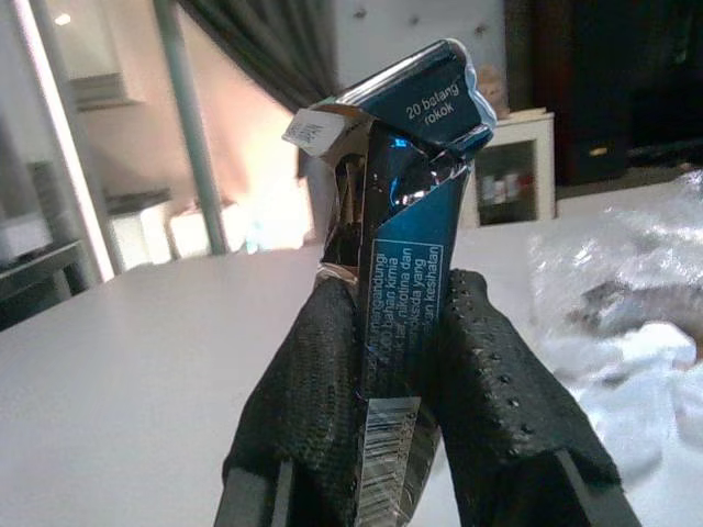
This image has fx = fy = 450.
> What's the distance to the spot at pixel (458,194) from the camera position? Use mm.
Approximately 79 mm.
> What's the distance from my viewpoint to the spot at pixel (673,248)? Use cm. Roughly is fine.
I'd say 29 cm.
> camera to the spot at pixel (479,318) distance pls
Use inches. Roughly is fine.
About 3 in from the camera.
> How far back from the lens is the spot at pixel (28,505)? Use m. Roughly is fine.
Close to 0.24 m.
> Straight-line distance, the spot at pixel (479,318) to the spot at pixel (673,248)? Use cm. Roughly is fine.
Close to 29 cm.
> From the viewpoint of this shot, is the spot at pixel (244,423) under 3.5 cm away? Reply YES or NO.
NO.
